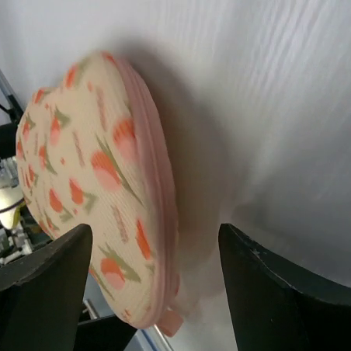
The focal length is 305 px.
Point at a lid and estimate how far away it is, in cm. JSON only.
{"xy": [81, 163], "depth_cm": 18.8}
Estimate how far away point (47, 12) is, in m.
0.26
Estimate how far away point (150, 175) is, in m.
0.14
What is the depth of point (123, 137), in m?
0.14
